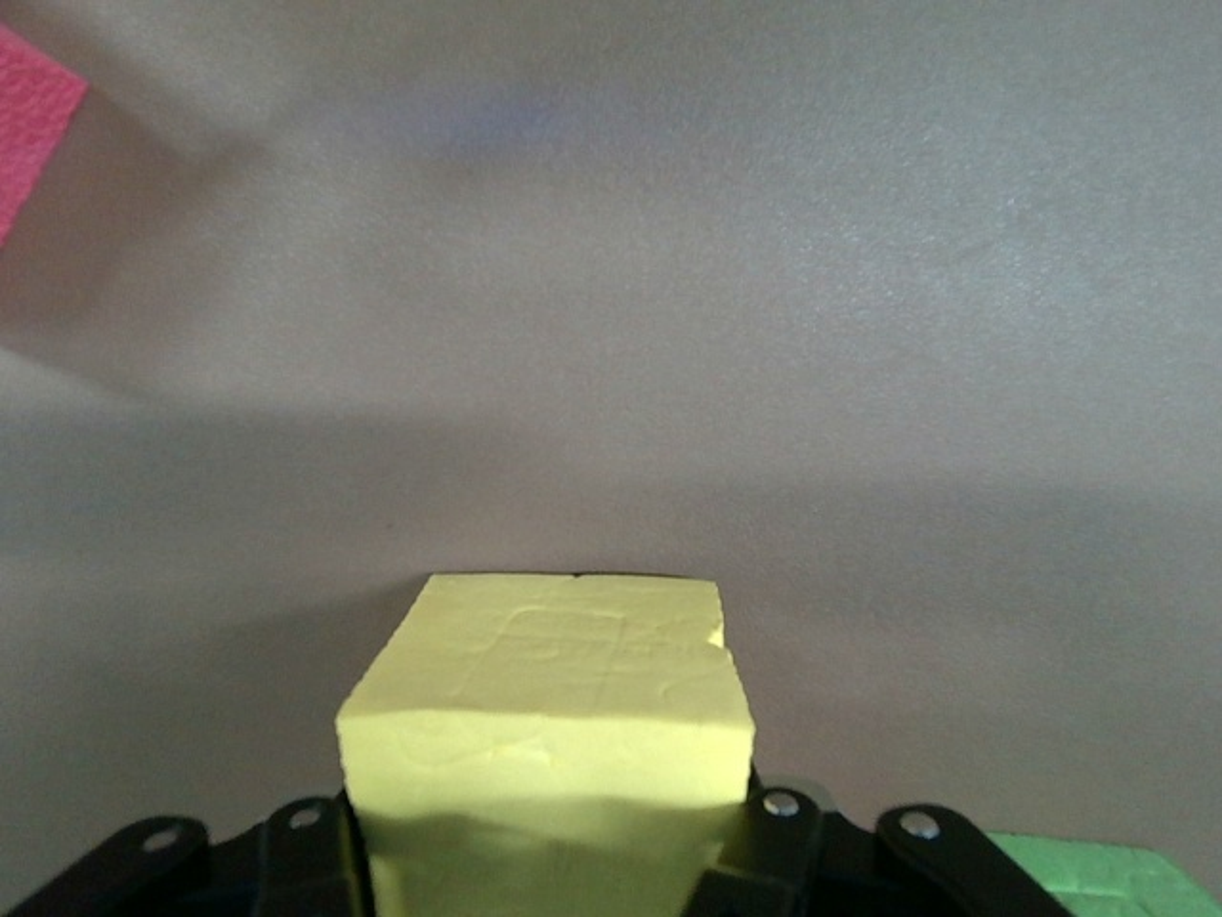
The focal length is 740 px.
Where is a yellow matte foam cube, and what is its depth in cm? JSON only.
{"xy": [545, 734], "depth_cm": 10.3}
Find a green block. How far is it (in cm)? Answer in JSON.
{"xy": [1100, 879], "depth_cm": 17.1}
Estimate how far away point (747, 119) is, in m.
0.157
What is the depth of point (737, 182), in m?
0.159
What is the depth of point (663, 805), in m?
0.105
